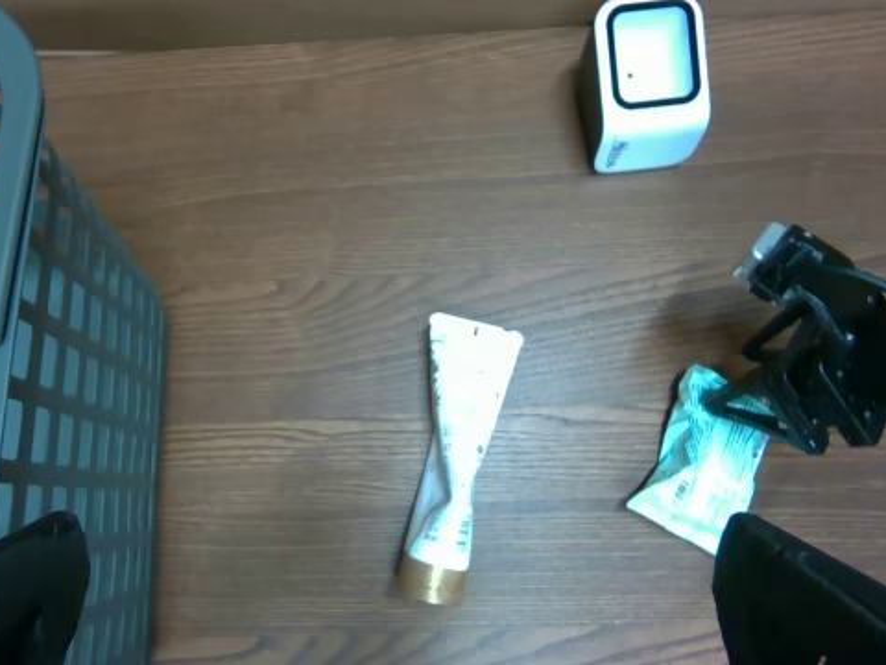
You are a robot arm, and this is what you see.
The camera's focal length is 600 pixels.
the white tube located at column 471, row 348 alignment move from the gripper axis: Right: 6 centimeters and down: 14 centimeters.
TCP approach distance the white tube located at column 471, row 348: 35 centimeters.
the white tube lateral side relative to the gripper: Right.
